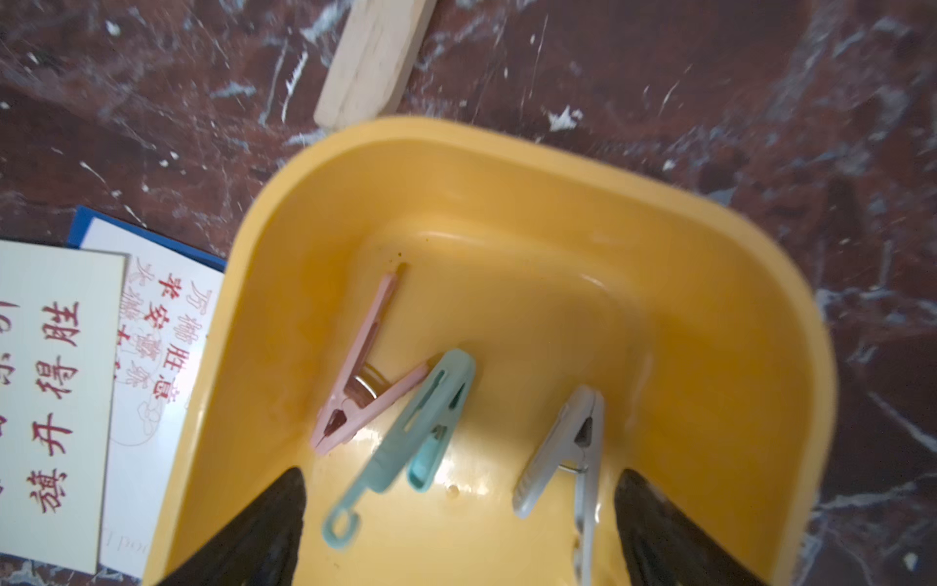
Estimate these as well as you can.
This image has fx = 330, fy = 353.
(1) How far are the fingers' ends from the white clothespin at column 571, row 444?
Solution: ~2.6 inches
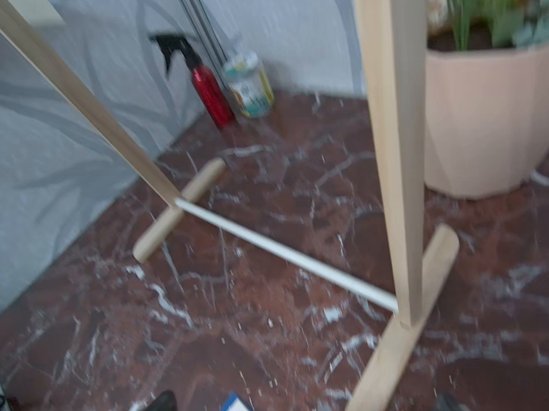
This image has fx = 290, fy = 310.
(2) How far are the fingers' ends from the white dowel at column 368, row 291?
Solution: ~9.5 inches
